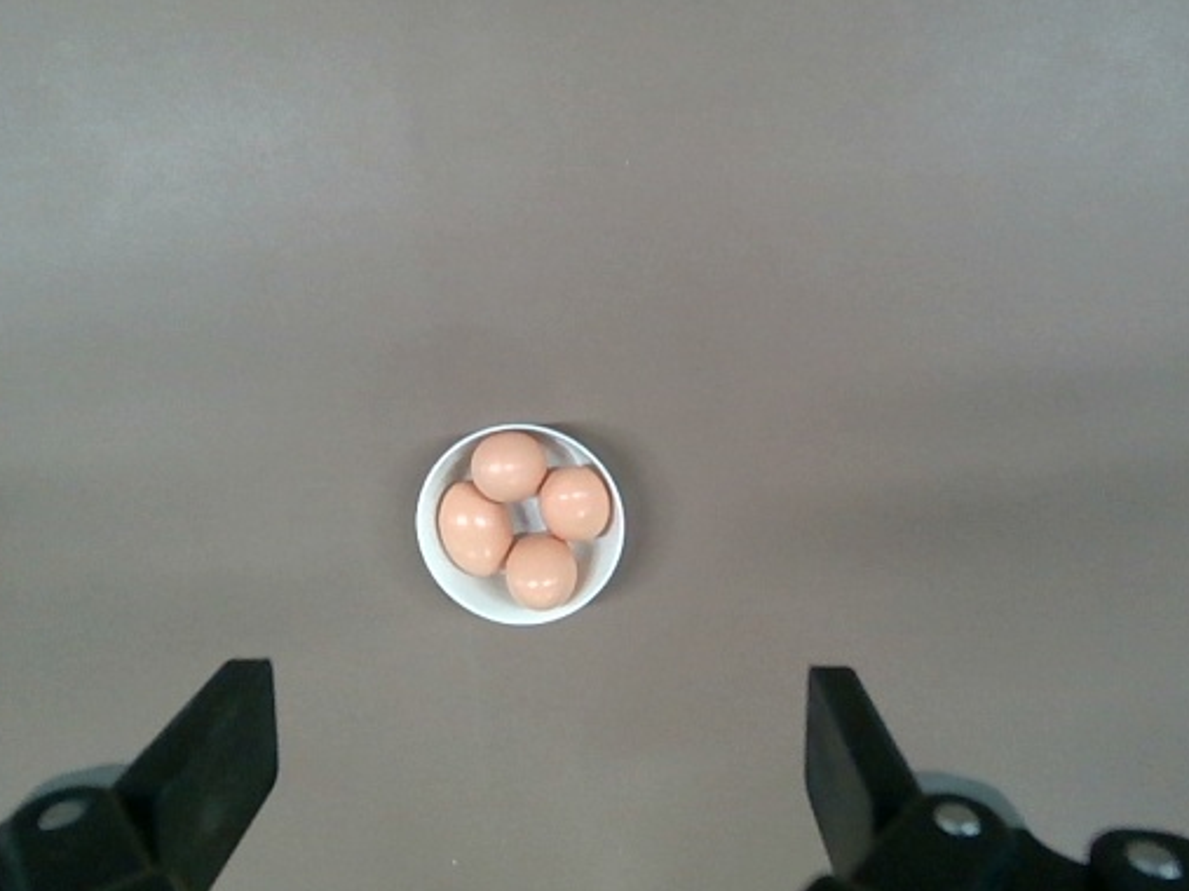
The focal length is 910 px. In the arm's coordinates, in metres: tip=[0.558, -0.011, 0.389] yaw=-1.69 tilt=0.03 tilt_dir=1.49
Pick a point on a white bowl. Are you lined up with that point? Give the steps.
White bowl: pixel (486, 596)
Where the gripper would land: (606, 378)
Offset right in the image ≈ -0.072 m
Offset up in the image ≈ -0.124 m
Image right, in the arm's axes = (cos(yaw), sin(yaw)) = (cos(-1.69), sin(-1.69)) = (-0.119, -0.993)
Image up, in the arm's axes = (-sin(yaw), cos(yaw)) = (0.993, -0.119)
Move = offset right · image right + offset up · image up = -0.072 · (-0.119, -0.993) + (-0.124) · (0.993, -0.119) = (-0.115, 0.086) m
Target = tip + move = (0.558, -0.011) + (-0.115, 0.086) = (0.443, 0.075) m
Distance to move = √((-0.115)² + 0.086²) = 0.144 m
Lined up (within 0.02 m)? 0.144 ≥ 0.02, so no
